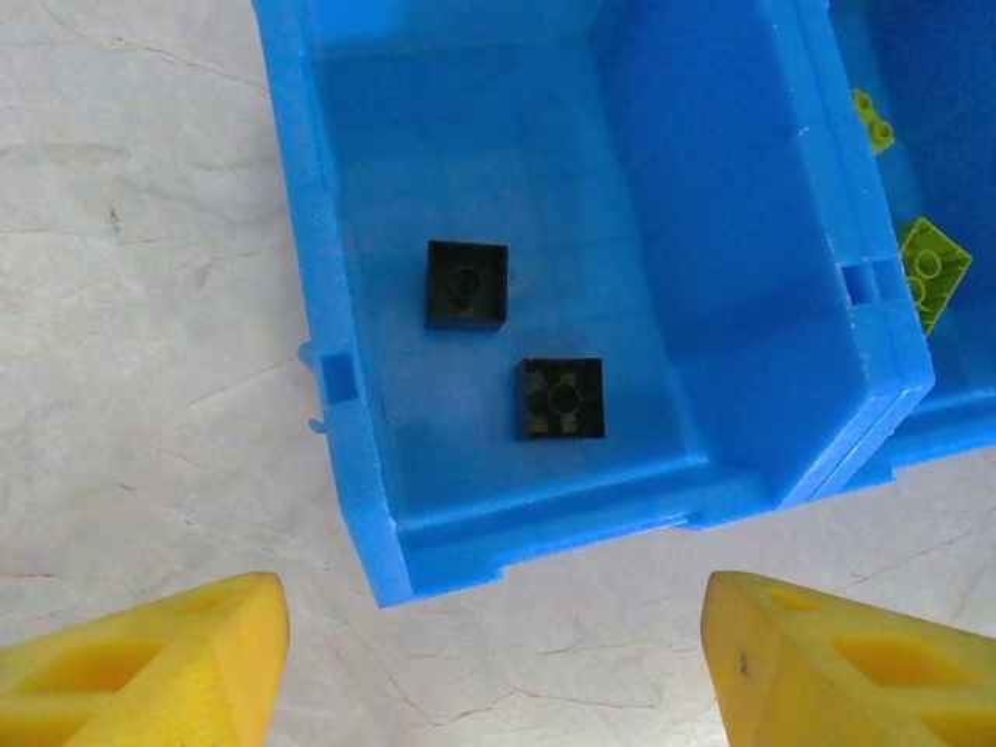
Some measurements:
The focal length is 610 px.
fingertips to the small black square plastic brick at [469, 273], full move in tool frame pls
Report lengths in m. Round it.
0.01 to the left, then 0.00 up, then 0.17 forward

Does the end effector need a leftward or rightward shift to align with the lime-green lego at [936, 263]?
right

